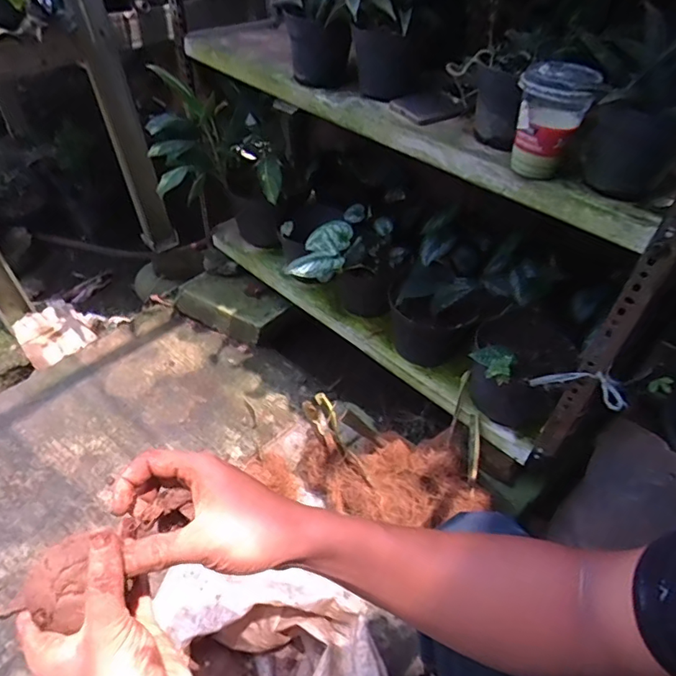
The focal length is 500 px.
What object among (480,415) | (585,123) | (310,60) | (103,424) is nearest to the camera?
(585,123)

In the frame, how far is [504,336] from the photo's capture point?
915 mm

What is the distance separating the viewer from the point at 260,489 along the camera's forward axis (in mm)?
365

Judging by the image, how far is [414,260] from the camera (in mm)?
1027

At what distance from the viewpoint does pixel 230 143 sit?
44.18 inches

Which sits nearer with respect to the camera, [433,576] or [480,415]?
[433,576]

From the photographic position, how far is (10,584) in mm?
833

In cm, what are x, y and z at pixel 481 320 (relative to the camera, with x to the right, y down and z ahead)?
(25.9, -3.2, 89.8)

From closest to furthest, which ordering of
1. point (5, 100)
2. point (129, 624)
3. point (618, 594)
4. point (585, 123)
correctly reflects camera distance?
1. point (129, 624)
2. point (618, 594)
3. point (585, 123)
4. point (5, 100)

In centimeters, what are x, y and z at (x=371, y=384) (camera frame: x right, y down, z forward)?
(8.3, 11.7, 123.8)

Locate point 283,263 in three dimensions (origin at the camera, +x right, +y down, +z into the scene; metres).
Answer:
(-0.134, -0.181, 1.216)

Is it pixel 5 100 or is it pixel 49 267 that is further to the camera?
pixel 5 100

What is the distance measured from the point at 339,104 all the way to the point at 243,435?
2.166 feet

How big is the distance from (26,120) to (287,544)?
2091 mm

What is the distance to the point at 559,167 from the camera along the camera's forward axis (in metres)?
0.60

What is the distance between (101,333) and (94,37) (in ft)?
2.23

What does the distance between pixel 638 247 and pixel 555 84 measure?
0.685ft

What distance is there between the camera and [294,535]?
13.80 inches

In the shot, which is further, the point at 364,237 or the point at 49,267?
the point at 49,267

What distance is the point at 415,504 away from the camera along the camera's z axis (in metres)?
0.87

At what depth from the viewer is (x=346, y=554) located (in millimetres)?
359

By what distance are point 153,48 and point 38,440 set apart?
94.6cm

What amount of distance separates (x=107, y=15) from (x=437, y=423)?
116.4 cm
